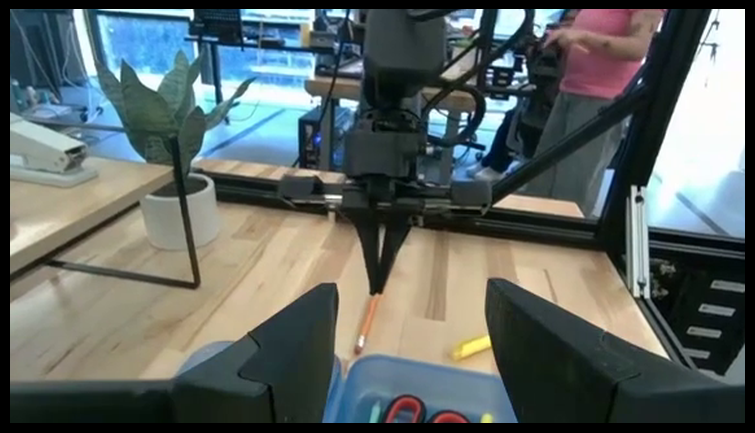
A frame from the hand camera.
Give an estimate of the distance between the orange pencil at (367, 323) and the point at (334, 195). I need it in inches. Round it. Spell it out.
Six inches
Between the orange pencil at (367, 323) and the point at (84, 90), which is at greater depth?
The point at (84, 90)
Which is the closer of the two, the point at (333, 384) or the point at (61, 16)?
The point at (333, 384)
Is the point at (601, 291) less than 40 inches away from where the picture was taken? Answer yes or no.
Yes
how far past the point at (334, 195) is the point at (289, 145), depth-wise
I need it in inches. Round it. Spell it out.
One hundred nineteen inches
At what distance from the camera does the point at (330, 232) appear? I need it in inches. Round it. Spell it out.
Twenty-five inches
